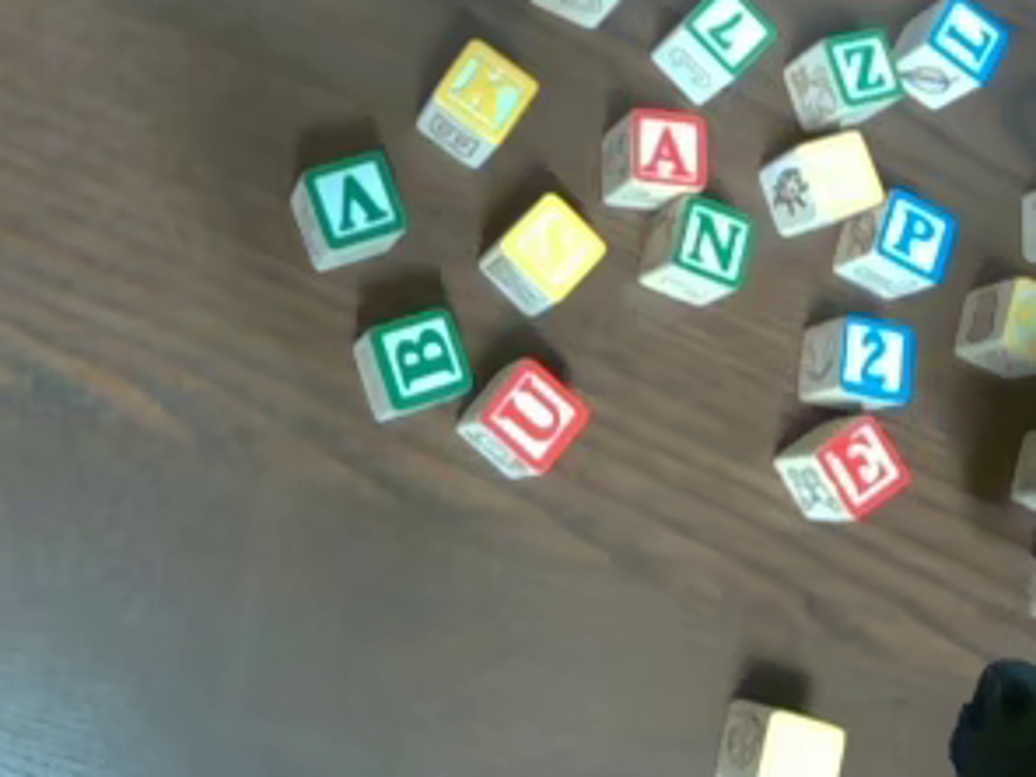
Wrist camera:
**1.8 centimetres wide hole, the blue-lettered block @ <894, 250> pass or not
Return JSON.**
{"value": false}

